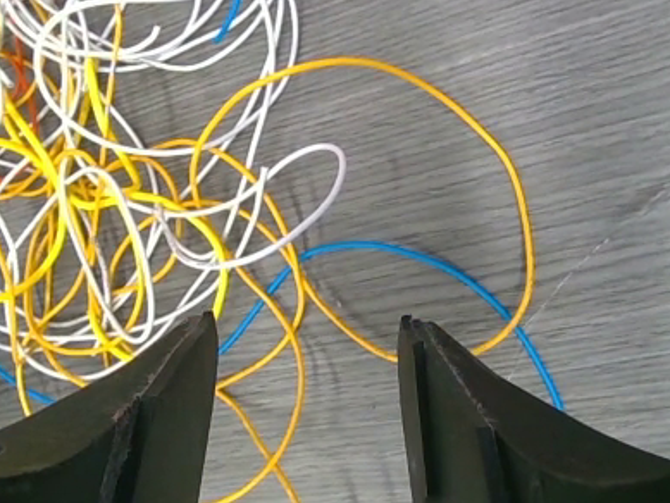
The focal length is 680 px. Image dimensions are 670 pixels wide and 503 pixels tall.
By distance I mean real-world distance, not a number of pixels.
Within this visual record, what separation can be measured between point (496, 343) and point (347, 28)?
4.35 inches

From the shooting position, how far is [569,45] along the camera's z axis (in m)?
0.20

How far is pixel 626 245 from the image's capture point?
197 mm

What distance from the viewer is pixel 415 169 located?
0.21 metres

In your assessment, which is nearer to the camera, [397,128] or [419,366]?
[419,366]

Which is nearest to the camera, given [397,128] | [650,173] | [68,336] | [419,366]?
[419,366]

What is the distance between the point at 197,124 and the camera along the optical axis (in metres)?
0.24

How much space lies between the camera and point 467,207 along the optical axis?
211mm

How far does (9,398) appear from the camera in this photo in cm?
27.2

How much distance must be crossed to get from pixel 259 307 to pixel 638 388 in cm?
12.2

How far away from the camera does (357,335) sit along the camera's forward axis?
22.1 cm

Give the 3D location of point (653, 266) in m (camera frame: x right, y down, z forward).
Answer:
(0.092, 0.004, 0.195)

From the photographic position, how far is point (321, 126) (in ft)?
0.73

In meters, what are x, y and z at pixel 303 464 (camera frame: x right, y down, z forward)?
(-0.011, 0.074, 0.233)

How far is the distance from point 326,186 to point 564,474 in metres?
0.17

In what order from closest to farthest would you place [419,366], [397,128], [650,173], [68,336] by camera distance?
[419,366]
[650,173]
[397,128]
[68,336]

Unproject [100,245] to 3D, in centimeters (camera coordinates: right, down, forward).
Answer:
(-8.6, -0.2, 24.6)

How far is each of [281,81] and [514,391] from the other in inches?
5.97

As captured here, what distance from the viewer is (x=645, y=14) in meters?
0.19

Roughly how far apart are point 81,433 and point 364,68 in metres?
0.16

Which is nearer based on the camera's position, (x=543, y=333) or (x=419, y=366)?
(x=419, y=366)

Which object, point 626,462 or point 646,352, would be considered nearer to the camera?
point 626,462
